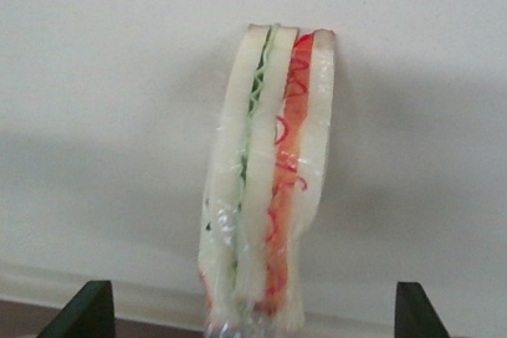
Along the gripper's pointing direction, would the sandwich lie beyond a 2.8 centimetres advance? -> Yes.
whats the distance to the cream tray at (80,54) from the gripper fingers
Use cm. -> Roughly 17.1 centimetres.
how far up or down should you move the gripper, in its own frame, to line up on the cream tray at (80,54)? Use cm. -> 7.9 centimetres up.
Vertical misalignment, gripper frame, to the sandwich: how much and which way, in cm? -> 2.2 centimetres up.
